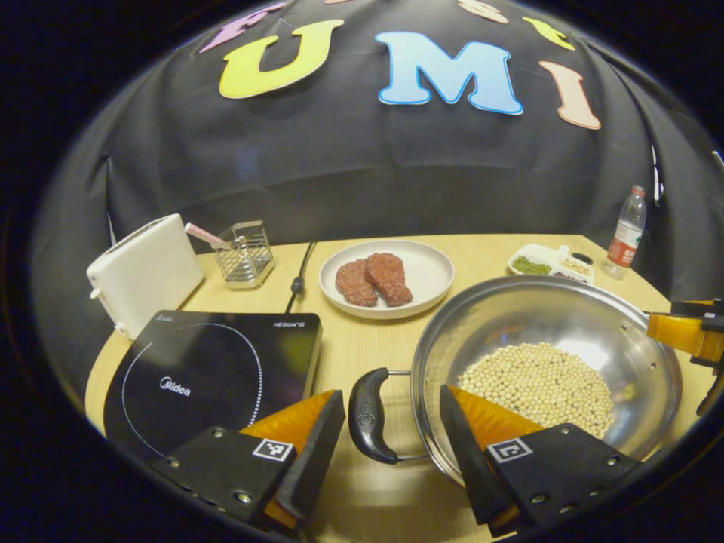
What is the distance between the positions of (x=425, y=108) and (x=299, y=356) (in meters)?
0.57

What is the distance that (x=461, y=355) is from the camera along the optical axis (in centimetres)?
20.4

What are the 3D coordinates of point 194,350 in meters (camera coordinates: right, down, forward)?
(-0.192, 0.096, 0.209)

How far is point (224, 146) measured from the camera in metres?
0.46

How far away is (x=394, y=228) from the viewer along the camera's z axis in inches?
23.19

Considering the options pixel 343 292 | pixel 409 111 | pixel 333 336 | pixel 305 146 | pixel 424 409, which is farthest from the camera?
pixel 305 146

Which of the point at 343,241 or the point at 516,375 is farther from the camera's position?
the point at 343,241

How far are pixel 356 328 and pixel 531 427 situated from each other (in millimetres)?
253

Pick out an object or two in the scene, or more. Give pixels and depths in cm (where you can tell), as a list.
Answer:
- induction cooktop (213,377): 17.9 cm
- table (363,347): 27.7 cm
- toaster (145,273)

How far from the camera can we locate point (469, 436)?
77 millimetres

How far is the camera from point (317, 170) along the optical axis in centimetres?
51.4

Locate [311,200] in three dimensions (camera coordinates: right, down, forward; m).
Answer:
(-0.125, -0.193, 0.556)

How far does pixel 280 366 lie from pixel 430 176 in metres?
0.52

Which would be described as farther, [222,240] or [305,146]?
[305,146]

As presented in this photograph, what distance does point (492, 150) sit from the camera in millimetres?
435

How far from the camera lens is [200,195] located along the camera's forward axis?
0.53m

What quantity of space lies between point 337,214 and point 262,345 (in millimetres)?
434

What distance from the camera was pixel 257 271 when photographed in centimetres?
41.9
